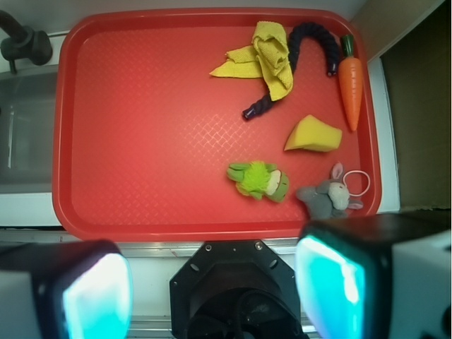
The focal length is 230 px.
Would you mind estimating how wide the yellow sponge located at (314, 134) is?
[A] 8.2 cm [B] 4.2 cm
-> [B]
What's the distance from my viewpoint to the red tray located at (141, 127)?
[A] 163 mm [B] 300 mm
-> [B]
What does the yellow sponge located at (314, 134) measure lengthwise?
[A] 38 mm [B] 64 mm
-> [B]
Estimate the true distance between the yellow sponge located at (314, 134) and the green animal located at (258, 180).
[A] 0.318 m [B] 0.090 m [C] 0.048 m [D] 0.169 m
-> [B]
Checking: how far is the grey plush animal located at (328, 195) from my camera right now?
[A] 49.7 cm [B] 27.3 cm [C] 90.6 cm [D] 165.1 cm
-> [B]
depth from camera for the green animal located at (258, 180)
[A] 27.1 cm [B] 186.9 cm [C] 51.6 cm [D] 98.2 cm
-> [A]
